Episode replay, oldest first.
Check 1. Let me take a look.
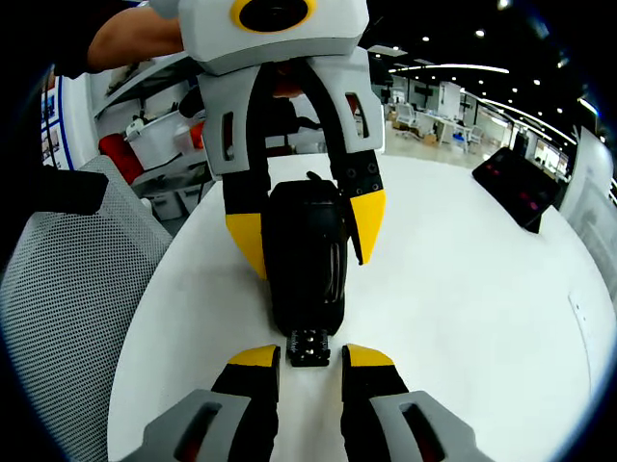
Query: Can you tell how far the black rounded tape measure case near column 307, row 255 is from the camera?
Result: 10.4 centimetres
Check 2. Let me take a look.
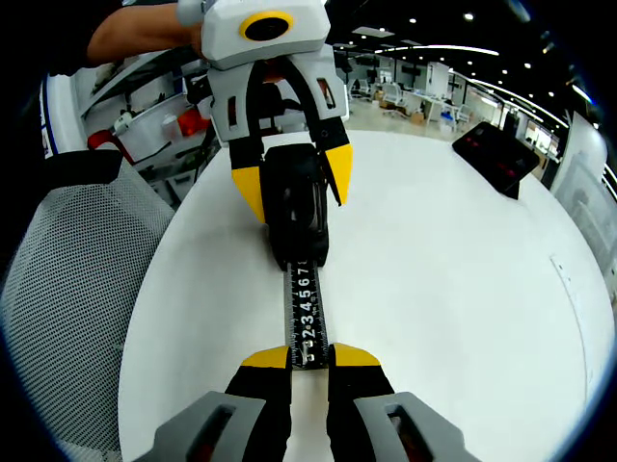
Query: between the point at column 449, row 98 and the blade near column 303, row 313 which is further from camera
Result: the point at column 449, row 98
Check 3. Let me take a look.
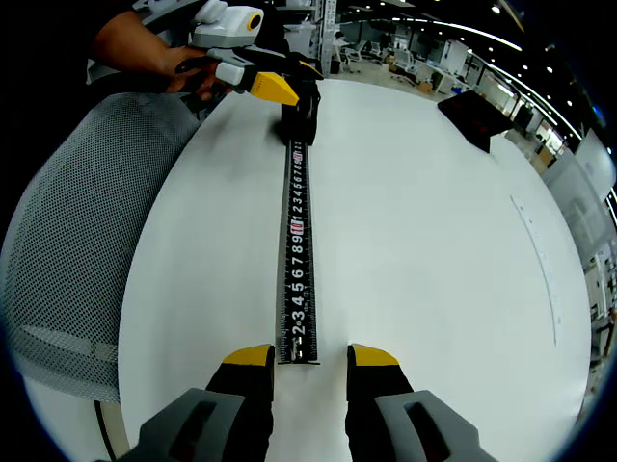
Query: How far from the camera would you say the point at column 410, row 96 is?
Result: 41.1 centimetres
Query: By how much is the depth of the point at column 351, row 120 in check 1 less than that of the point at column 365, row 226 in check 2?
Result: 11.2 centimetres
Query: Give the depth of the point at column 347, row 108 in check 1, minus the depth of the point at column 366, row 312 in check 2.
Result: -5.4 centimetres
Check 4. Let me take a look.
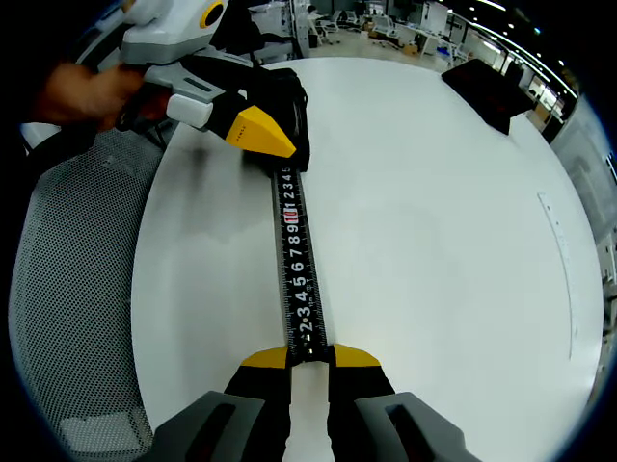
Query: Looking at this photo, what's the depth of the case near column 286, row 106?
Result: 13.5 centimetres
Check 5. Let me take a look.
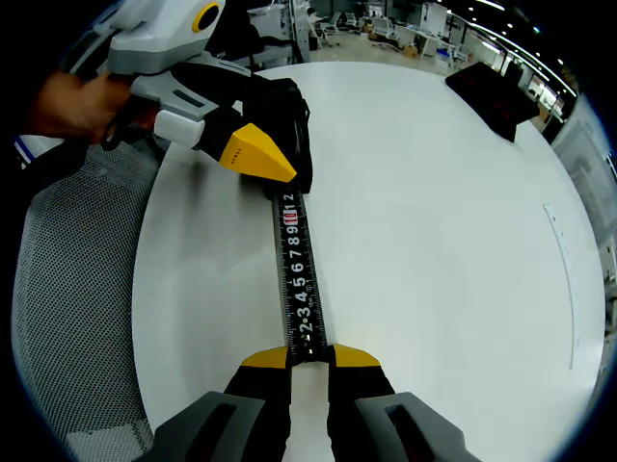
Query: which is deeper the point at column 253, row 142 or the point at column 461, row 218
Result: the point at column 461, row 218
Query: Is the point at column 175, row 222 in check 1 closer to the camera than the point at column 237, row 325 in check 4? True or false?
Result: false
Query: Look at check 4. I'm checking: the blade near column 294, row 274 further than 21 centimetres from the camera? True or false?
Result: false
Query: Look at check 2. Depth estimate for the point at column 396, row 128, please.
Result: 271.0 centimetres
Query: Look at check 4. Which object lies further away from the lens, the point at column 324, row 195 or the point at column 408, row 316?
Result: the point at column 324, row 195
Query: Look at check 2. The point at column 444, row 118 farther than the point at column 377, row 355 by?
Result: 299.5 centimetres
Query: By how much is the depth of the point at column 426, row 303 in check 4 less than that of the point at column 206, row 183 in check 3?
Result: 7.2 centimetres
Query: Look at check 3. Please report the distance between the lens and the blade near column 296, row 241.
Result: 15.7 centimetres
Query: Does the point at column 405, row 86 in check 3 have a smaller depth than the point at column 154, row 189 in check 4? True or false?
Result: false
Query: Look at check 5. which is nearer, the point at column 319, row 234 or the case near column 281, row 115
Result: the case near column 281, row 115
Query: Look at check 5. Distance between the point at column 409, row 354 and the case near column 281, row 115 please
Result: 19.4 centimetres
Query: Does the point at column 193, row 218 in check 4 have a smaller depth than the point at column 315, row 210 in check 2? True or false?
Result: false
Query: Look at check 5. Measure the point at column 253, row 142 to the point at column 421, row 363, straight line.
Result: 18.9 centimetres
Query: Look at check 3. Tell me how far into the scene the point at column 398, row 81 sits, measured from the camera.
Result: 268.6 centimetres
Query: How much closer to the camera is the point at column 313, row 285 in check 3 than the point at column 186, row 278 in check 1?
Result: 3.5 centimetres
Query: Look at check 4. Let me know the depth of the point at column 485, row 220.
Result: 15.4 centimetres
